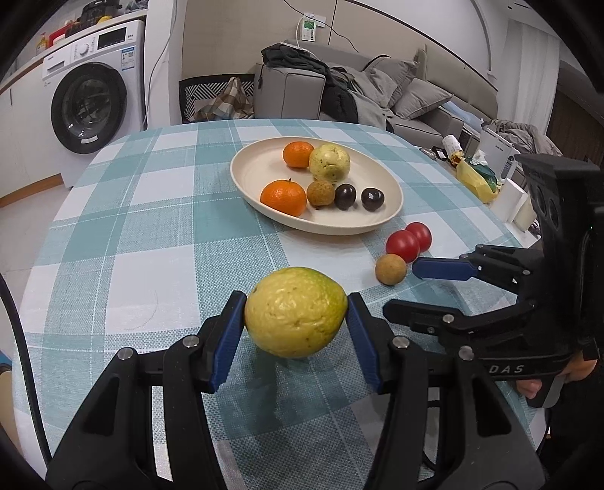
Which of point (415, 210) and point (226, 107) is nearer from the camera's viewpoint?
point (415, 210)

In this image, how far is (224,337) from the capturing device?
0.270 ft

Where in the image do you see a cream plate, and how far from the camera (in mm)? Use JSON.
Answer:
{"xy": [260, 160], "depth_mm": 287}

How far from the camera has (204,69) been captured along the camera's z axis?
118.5cm

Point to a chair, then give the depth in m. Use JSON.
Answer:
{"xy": [217, 98], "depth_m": 1.284}

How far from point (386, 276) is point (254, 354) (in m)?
0.113

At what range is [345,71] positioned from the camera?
1.110 metres

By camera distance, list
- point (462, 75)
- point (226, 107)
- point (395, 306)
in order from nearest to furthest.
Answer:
point (395, 306) → point (226, 107) → point (462, 75)

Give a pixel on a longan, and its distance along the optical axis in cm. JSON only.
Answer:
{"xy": [321, 193], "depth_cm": 22.1}

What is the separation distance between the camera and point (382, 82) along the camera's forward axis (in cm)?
111.0

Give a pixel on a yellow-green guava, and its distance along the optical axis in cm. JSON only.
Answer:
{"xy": [296, 317], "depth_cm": 9.5}

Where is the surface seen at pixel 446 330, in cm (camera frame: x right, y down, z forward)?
(8.5, 5.3, 10.3)

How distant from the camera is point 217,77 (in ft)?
4.028

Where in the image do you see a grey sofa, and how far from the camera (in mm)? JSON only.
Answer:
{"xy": [416, 133], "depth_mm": 1182}

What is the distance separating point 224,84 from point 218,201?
4.921ft

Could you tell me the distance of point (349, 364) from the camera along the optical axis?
130 millimetres

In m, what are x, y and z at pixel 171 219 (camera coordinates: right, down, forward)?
(-0.120, -0.015, 0.200)

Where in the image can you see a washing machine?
[94,94]

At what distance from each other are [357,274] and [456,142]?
81.4 centimetres

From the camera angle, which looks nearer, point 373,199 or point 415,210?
point 373,199

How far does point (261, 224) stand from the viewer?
0.214 meters

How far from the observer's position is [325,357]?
13.3 centimetres

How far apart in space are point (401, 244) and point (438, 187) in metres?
0.244
